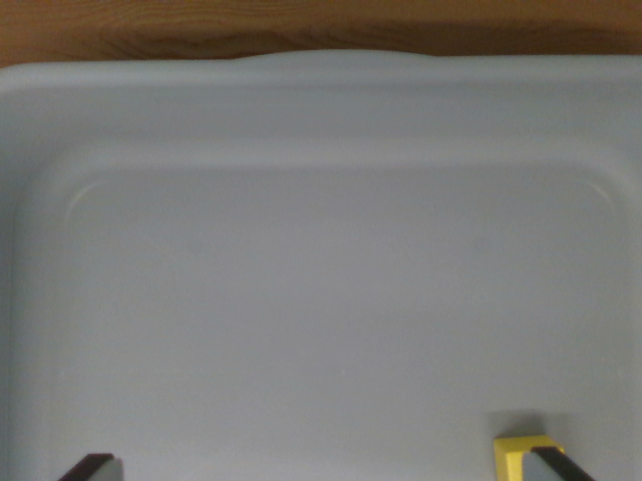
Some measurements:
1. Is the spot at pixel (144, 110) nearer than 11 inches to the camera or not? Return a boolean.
False
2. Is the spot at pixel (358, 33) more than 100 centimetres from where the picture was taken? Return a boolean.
False
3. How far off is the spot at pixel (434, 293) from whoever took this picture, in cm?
51.9 centimetres
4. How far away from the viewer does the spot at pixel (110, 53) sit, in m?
0.533 metres
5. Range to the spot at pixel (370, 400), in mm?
516 millimetres
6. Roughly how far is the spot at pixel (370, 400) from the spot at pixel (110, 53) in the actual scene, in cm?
37.1 centimetres
